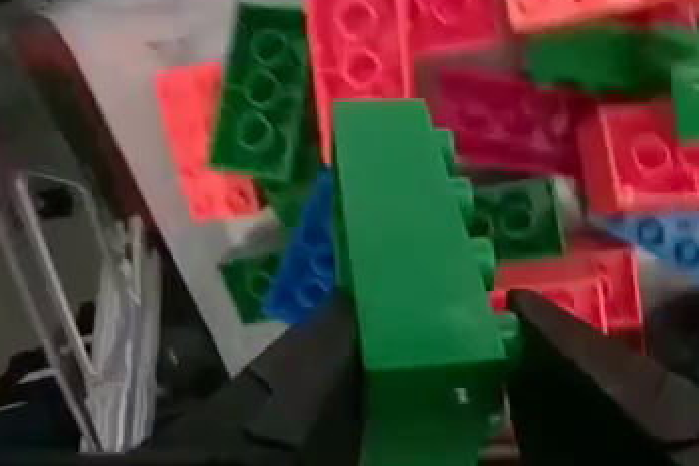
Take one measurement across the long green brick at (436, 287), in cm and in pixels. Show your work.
True span ≈ 2.0 cm
Endpoints: (351, 296), (487, 282)
Apparent span = √((487 - 351)² + (296 - 282)²) = 137 px
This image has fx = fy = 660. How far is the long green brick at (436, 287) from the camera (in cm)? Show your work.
Distance = focal length · true span / apparent span = 660 · 2.0 / 137 = 9.6 cm
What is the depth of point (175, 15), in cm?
28.4
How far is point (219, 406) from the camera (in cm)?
6.5
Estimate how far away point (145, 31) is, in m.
0.29
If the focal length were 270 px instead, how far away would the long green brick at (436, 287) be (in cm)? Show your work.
Distance = focal length · true span / apparent span = 270 · 2.0 / 137 = 3.9 cm
